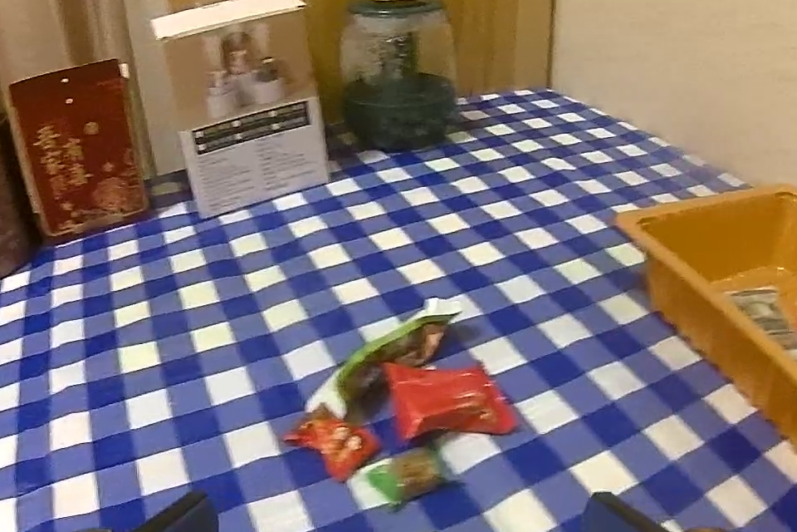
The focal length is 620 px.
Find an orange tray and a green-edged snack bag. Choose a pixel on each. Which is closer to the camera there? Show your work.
Orange tray: pixel (752, 237), depth ≈ 44.3 cm
Green-edged snack bag: pixel (411, 474), depth ≈ 31.1 cm
Compare the depths: 31.1 < 44.3
Closer: green-edged snack bag
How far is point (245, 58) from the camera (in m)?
0.481
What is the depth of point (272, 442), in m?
0.347
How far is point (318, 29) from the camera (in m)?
0.627
